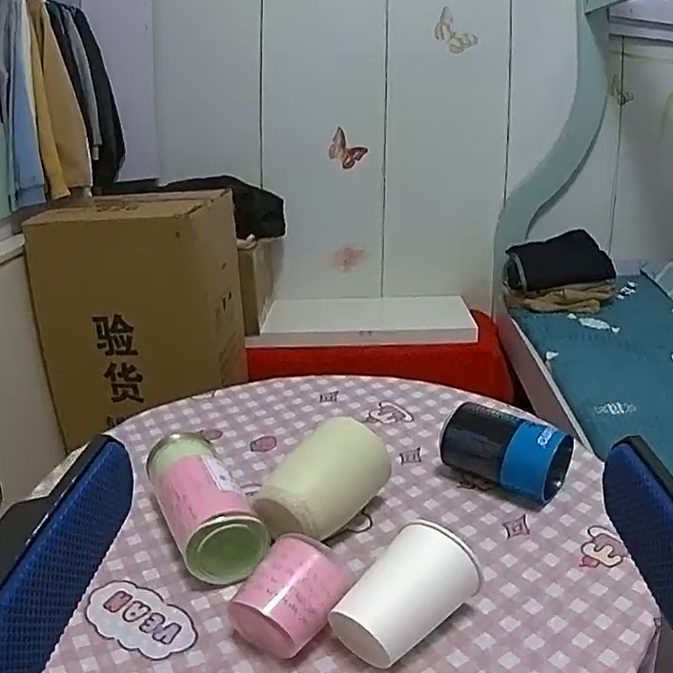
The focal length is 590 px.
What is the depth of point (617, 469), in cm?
10.6
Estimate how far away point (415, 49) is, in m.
1.769
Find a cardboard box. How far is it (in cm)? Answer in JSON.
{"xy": [141, 314], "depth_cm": 123.7}
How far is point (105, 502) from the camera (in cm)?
9.9
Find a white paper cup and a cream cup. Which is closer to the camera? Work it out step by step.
White paper cup: pixel (406, 592), depth ≈ 32.9 cm
Cream cup: pixel (323, 478), depth ≈ 44.0 cm
Depths: 32.9 < 44.0
Answer: white paper cup
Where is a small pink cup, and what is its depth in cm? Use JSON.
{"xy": [289, 595], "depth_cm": 33.0}
